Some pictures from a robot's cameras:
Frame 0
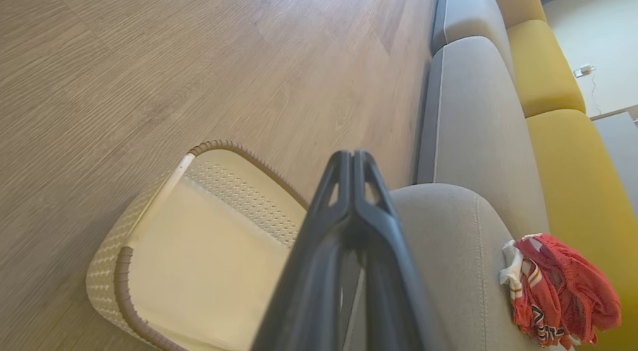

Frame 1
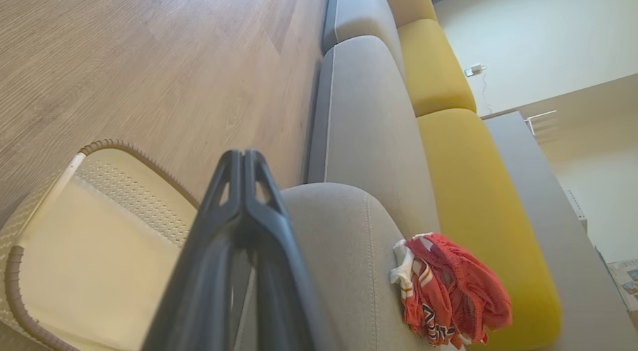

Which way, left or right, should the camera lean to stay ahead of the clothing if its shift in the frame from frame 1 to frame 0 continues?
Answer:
right
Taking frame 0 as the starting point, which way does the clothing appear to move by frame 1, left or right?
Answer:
left
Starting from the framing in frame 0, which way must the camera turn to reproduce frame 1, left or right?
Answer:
right
